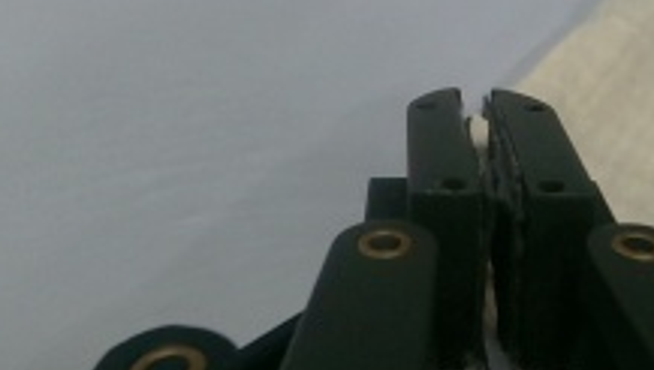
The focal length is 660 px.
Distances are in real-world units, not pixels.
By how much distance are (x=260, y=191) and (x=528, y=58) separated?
63mm

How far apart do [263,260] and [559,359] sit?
53mm

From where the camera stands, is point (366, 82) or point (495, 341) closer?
point (495, 341)

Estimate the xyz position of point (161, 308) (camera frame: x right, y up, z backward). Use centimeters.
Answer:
(-2.6, -2.0, -11.2)

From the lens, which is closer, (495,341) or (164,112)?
(495,341)

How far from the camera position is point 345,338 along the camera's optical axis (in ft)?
0.20

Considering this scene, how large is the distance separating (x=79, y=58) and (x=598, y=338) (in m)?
0.11

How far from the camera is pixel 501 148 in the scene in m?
0.09

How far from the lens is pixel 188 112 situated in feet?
0.42

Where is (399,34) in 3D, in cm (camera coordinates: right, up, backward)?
(1.6, 3.2, -13.7)

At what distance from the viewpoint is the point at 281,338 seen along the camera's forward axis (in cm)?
7.4

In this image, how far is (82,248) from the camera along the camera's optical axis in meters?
0.12

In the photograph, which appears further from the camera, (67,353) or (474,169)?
(67,353)

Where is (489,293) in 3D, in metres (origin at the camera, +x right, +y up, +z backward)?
(0.024, -0.016, -0.094)

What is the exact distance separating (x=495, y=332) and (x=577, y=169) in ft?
0.09

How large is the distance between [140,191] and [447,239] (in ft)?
0.20

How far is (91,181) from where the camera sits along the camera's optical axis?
4.80 inches

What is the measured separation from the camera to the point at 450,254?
0.270 ft

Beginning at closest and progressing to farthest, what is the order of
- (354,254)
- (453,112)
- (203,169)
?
1. (354,254)
2. (453,112)
3. (203,169)

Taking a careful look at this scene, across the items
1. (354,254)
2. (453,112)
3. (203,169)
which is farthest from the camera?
(203,169)

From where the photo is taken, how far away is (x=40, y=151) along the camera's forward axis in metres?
0.12

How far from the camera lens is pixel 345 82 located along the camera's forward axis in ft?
0.43

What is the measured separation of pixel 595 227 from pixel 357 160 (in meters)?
0.06
